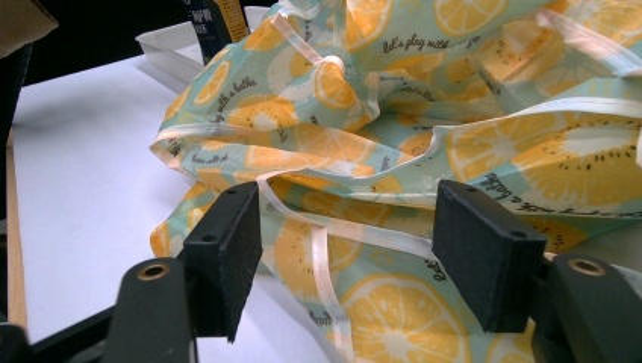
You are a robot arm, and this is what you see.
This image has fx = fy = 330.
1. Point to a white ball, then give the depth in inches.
I don't see the white ball anywhere in the frame.
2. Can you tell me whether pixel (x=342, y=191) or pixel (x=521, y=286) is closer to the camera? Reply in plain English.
Pixel (x=521, y=286), by the look of it.
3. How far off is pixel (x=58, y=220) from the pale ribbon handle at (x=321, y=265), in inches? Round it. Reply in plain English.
Straight line: 8 in.
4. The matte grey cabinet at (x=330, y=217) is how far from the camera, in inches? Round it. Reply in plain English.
I can't find the matte grey cabinet in this picture.
